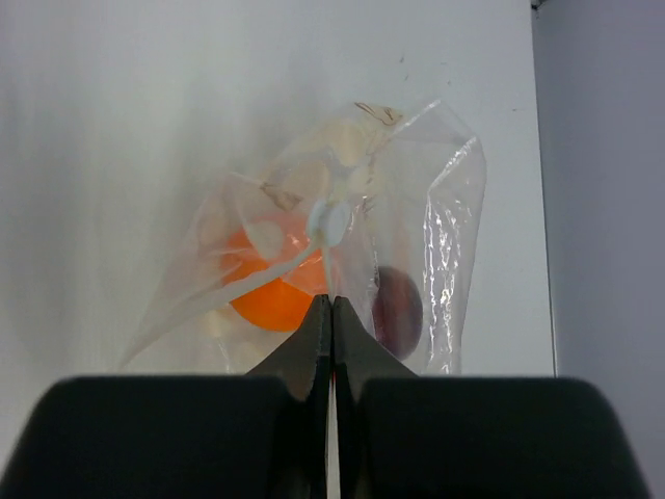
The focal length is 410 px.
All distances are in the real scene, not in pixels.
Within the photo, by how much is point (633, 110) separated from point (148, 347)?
0.595 metres

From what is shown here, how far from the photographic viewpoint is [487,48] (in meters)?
0.485

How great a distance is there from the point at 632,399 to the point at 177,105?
59.4 centimetres

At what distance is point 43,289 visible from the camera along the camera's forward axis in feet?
0.807

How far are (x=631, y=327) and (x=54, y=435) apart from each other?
2.001 feet

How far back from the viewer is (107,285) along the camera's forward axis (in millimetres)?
264

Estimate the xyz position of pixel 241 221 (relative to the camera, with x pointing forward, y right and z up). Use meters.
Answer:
(0.308, -0.072, 0.024)

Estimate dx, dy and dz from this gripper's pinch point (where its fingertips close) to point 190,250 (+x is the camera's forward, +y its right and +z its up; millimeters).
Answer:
(142, -103, 22)

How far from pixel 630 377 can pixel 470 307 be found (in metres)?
0.250

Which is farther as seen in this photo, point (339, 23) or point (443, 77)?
point (443, 77)

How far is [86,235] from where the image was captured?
260mm

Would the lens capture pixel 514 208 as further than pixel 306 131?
Yes

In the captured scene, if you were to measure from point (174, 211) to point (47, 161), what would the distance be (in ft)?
0.263

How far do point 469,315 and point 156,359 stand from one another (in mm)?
305

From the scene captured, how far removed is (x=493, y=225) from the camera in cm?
46.2

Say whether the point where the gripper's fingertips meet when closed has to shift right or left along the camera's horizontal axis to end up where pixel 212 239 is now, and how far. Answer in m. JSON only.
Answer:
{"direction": "left", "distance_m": 0.090}

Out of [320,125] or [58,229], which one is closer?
[58,229]

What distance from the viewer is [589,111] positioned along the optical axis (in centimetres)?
54.3

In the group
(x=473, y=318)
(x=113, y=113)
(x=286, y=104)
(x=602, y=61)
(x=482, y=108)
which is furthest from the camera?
(x=602, y=61)

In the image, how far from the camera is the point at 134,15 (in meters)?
0.286

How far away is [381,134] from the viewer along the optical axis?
38.9 centimetres

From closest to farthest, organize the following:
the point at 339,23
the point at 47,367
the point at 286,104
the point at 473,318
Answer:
1. the point at 47,367
2. the point at 286,104
3. the point at 339,23
4. the point at 473,318

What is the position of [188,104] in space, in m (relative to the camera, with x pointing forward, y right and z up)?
(0.300, -0.110, 0.111)

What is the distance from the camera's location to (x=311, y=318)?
0.118m

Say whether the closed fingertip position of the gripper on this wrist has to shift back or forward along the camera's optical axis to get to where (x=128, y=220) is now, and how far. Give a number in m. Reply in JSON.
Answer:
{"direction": "forward", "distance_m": 0.124}

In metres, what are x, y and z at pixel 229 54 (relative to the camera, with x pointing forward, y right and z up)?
(0.319, -0.085, 0.158)

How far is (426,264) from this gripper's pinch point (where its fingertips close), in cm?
26.1
